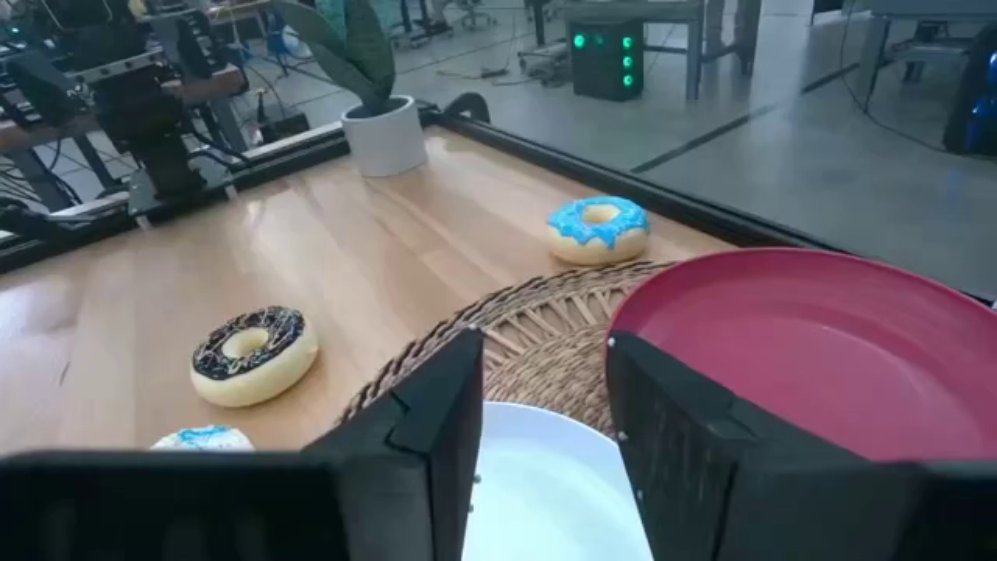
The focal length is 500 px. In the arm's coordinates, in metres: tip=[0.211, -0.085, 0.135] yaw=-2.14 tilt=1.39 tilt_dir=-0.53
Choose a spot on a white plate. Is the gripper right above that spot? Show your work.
White plate: pixel (552, 499)
Where the gripper would land: below the image
Gap right in the image: about -0.009 m
Gap up in the image: about 0.053 m
Image right, in the arm's axes = (cos(yaw), sin(yaw)) = (cos(-2.14), sin(-2.14)) = (-0.539, -0.842)
Image up, in the arm's axes = (-sin(yaw), cos(yaw)) = (0.842, -0.539)
Move = gap right * image right + gap up * image up = -0.009 * (-0.539, -0.842) + 0.053 * (0.842, -0.539) = (0.049, -0.021) m
New position = tip + move = (0.211, -0.085) + (0.049, -0.021) = (0.260, -0.106) m
Distance to move = sqrt(0.049^2 + (-0.021)^2) = 0.053 m
Lined up (within 0.02 m)? 0.053 >= 0.02, so no
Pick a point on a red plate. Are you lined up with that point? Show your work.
Red plate: pixel (835, 337)
Where the gripper would land: below the image
Gap right in the image: about 0.159 m
Gap up in the image: about 0.141 m
Image right, in the arm's axes = (cos(yaw), sin(yaw)) = (cos(-2.14), sin(-2.14)) = (-0.539, -0.842)
Image up, in the arm's axes = (-sin(yaw), cos(yaw)) = (0.842, -0.539)
Move = gap right * image right + gap up * image up = 0.159 * (-0.539, -0.842) + 0.141 * (0.842, -0.539) = (0.033, -0.210) m
New position = tip + move = (0.211, -0.085) + (0.033, -0.210) = (0.244, -0.295) m
Distance to move = sqrt(0.033^2 + (-0.210)^2) = 0.213 m
Lined up (within 0.02 m)? 0.213 >= 0.02, so no
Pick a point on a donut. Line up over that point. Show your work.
Donut: pixel (254, 357)
Where the gripper would land: below the image
Gap right in the image: about -0.194 m
Gap up in the image: about 0.169 m
Image right, in the arm's axes = (cos(yaw), sin(yaw)) = (cos(-2.14), sin(-2.14)) = (-0.539, -0.842)
Image up, in the arm's axes = (-sin(yaw), cos(yaw)) = (0.842, -0.539)
Move = gap right * image right + gap up * image up = -0.194 * (-0.539, -0.842) + 0.169 * (0.842, -0.539) = (0.247, 0.072) m
New position = tip + move = (0.211, -0.085) + (0.247, 0.072) = (0.458, -0.013) m
Distance to move = sqrt(0.247^2 + 0.072^2) = 0.257 m
Lined up before moving (within 0.02 m)? 0.257 >= 0.02, so no
